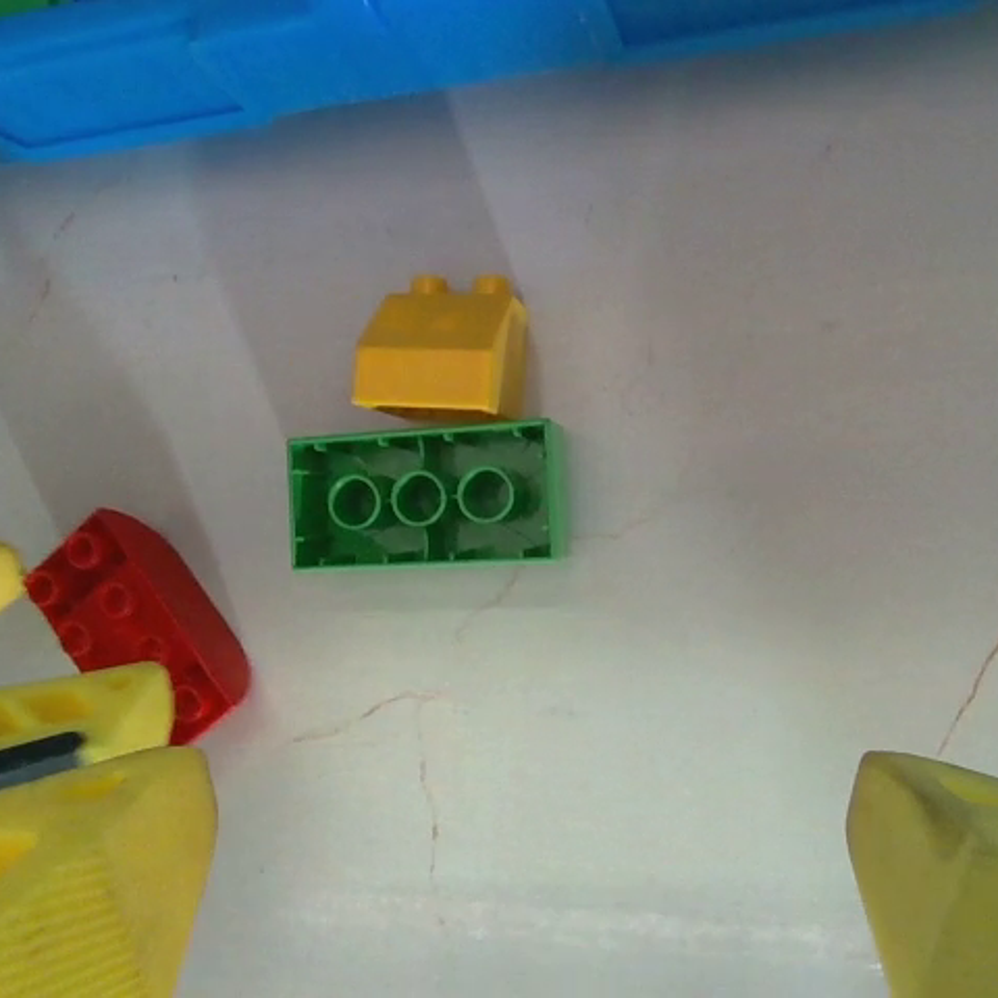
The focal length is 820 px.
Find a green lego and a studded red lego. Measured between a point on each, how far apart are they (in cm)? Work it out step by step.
Green lego: pixel (468, 493), depth ≈ 18.7 cm
Studded red lego: pixel (121, 601), depth ≈ 20.7 cm
Offset across the image ≈ 9.4 cm
Depth offset = 20.7 − 18.7 = 2.0 cm
Distance = √(offset across the image² + depth offset²) = √(9.4² + 2.0²) = 9.6 cm
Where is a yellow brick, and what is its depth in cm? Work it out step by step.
Position in the image: (439, 354)
Edge pixels: (358, 349), (524, 349)
Size in pixels = 524 − 358 = 166 px
Real size ≈ 3.9 cm
Depth = focal length × real size / size in pixels = 820 × 3.9 / 166 = 19.3 cm
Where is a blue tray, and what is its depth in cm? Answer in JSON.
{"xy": [80, 77], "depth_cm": 17.8}
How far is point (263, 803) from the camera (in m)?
0.22
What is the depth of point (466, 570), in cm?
20.7
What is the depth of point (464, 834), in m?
0.21
